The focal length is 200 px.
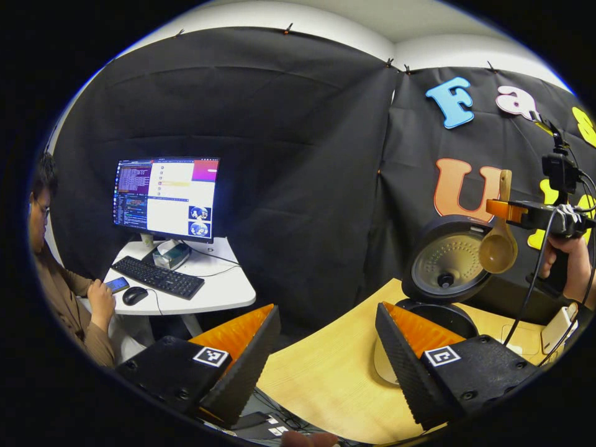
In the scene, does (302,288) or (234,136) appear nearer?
(234,136)

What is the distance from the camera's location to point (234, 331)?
100 mm

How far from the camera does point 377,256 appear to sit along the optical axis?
0.889m

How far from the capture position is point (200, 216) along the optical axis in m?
0.528

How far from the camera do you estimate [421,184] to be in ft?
2.306

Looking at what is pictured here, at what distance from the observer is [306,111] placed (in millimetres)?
718

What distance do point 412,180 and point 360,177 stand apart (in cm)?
24.1

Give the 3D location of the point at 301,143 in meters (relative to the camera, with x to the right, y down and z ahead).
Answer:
(0.004, -0.378, 0.763)

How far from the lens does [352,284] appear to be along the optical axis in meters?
0.960

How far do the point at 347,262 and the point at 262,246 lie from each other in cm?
41.7

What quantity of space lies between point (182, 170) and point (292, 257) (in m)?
0.612

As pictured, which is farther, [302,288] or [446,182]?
[302,288]

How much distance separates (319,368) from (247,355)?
0.357 metres

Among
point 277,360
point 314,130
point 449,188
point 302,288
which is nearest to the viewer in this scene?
point 277,360

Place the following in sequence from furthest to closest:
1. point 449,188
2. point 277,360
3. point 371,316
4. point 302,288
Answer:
point 302,288
point 449,188
point 371,316
point 277,360

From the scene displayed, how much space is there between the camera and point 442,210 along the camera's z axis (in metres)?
0.625

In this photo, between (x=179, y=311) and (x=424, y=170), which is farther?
(x=424, y=170)

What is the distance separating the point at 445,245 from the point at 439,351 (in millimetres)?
317

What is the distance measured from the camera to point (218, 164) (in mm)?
515

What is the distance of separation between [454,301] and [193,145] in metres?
1.039

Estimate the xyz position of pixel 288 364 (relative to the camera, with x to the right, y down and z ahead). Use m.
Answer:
(-0.037, 0.332, 0.311)

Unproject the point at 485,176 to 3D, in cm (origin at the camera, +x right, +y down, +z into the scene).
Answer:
(68.7, -21.0, 46.5)

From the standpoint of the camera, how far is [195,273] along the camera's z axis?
54.4 cm
